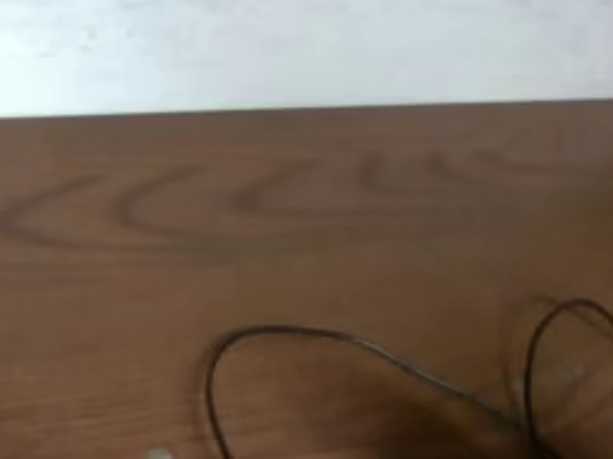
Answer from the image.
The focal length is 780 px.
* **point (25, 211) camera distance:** 21 in
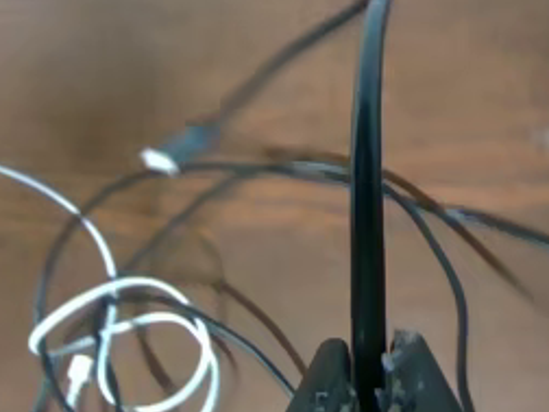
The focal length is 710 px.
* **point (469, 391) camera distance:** 15 in
